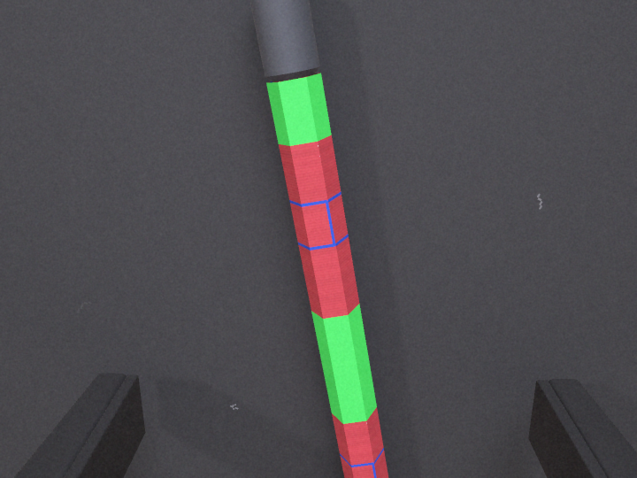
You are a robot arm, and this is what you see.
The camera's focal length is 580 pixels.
hand-cam up/down offset from the gripper axis to point [233, 53] ... 6 cm up
hand-cam up/down offset from the gripper axis to the pencil ... 3 cm up
hand-cam up/down offset from the gripper axis to point [535, 67] ... 6 cm up
